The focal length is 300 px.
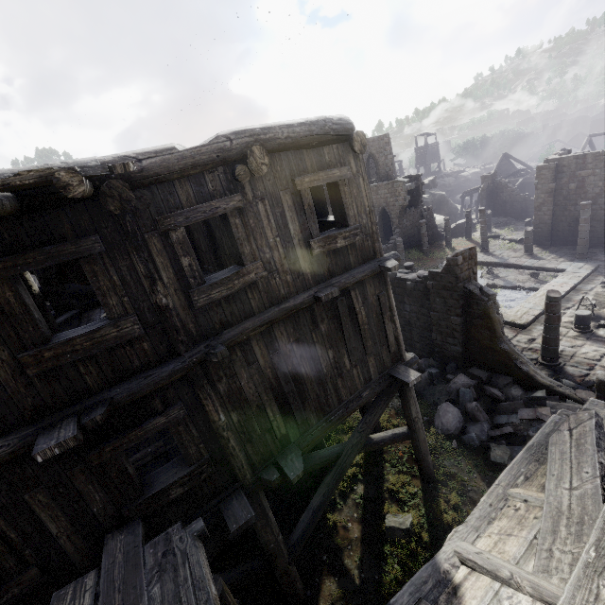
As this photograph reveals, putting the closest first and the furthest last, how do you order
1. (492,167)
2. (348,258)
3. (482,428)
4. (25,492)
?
(25,492) → (348,258) → (482,428) → (492,167)

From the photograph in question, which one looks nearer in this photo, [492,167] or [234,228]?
[234,228]

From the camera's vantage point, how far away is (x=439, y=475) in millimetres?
9211

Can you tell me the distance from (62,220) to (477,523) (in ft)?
19.2

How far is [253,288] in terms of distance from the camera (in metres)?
5.29

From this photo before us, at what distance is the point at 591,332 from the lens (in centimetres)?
1437

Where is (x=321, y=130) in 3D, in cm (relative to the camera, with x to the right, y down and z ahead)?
(35, -310, 547)

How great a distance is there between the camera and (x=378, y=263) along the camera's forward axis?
668 centimetres

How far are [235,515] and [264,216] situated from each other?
511 centimetres

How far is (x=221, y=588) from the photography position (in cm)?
409

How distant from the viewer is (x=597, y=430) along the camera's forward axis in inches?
128

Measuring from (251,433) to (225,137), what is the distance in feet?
16.6

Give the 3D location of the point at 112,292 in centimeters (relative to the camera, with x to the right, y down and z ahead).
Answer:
(-261, -14, 415)

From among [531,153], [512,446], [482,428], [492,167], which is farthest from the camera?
[531,153]

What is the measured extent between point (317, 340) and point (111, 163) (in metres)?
4.41

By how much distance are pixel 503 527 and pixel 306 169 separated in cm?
557

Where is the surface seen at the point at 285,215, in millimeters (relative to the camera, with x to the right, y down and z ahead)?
(-312, -1558, 5391)

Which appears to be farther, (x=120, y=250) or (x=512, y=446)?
(x=512, y=446)

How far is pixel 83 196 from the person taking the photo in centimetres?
297

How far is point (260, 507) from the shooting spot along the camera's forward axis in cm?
586

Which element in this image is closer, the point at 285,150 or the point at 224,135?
the point at 224,135

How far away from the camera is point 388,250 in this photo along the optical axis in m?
29.6

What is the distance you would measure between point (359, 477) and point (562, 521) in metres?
7.98
